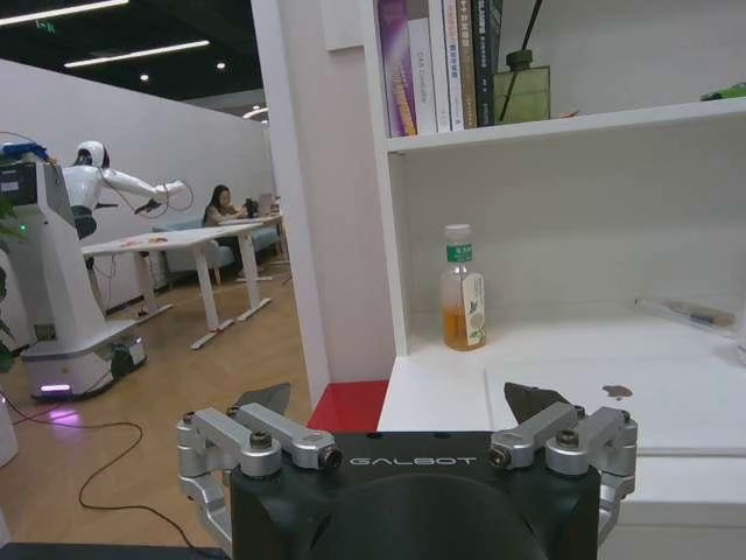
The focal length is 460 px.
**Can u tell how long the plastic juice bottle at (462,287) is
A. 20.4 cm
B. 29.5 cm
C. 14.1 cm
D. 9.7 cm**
A

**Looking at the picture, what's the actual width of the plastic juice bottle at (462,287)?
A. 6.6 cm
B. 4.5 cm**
A

